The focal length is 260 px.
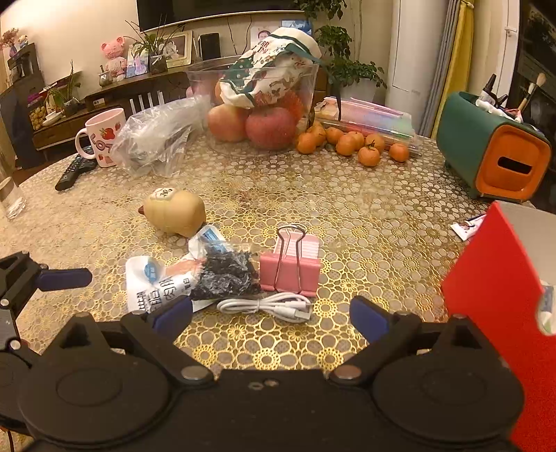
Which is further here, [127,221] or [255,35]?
[255,35]

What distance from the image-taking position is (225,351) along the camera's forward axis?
0.18 meters

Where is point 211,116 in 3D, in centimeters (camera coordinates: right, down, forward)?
(-10.4, -20.4, 39.6)

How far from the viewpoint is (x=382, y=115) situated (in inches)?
15.93

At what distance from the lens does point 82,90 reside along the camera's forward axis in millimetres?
1470

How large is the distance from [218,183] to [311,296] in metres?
0.21

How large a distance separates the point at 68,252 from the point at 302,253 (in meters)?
0.29

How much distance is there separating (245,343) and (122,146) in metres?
0.34

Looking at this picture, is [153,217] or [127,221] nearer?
[153,217]

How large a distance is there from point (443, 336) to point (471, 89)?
5.220ft

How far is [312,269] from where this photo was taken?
0.20 m

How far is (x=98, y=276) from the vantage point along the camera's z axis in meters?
0.23

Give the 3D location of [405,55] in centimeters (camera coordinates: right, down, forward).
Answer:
(74.5, -102.4, 104.8)

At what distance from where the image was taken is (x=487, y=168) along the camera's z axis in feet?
0.86

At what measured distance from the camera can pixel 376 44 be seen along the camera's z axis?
1178 mm

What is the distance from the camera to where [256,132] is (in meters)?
0.37

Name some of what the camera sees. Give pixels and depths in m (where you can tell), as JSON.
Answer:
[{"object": "plastic bag", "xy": [156, 139], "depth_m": 0.346}, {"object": "pink binder clips", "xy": [290, 268], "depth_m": 0.207}, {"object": "red box", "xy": [497, 296]}, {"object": "fruit container", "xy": [254, 104], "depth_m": 0.346}, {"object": "black bag", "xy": [226, 273], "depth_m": 0.200}, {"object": "coiled white cable", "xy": [268, 306]}]

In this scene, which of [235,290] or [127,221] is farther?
[127,221]
